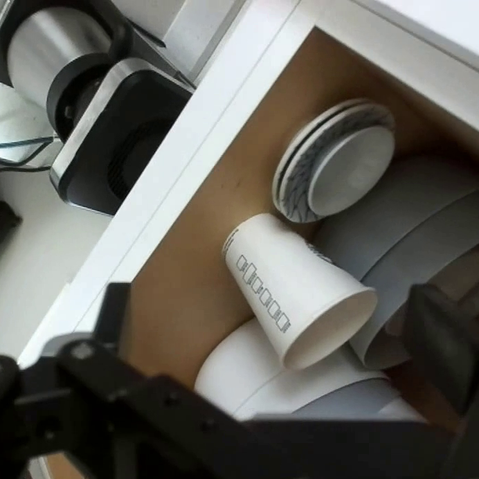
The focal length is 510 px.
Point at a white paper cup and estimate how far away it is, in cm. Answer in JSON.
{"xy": [312, 305], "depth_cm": 31.1}
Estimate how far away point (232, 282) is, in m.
0.425
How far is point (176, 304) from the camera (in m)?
0.406
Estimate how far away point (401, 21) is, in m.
0.217
